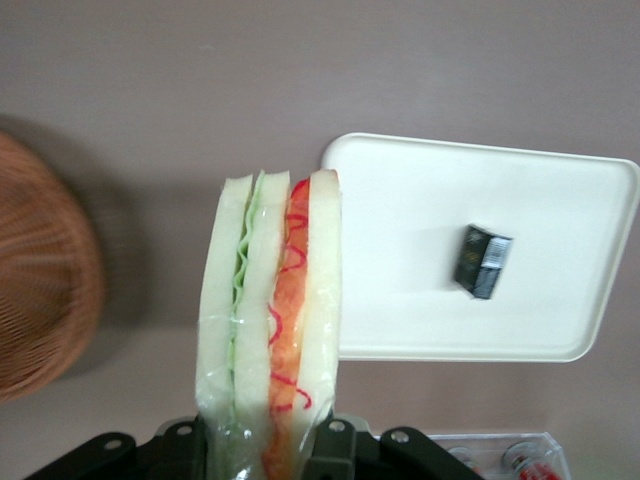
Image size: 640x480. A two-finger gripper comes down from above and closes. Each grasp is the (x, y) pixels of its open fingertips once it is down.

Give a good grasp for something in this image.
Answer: [[465, 295], [489, 223]]

